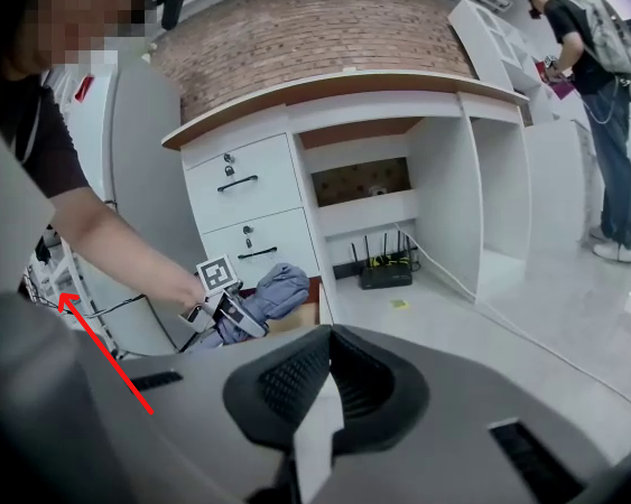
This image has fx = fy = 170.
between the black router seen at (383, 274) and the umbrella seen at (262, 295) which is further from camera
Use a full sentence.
As for the black router seen at (383, 274) and the umbrella seen at (262, 295), the farther away is the black router.
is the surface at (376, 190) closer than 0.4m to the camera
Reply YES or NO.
NO.
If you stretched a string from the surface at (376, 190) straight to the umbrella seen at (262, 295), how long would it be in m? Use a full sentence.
A string stretched from the surface at (376, 190) to the umbrella seen at (262, 295) would measure 0.804m.
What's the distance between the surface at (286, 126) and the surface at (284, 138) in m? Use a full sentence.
Measured in 3D, the distance from the surface at (286, 126) to the surface at (284, 138) is 0.032m.
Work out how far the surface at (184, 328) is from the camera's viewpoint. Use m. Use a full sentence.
In this image, the depth of the surface at (184, 328) is roughly 0.644m.
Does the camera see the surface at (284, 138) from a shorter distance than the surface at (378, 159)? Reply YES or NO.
YES.
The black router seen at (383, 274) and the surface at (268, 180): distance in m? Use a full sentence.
From the black router seen at (383, 274) to the surface at (268, 180) it is 0.687m.
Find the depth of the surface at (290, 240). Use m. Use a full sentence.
Measured from the camera, the surface at (290, 240) is 0.423m away.
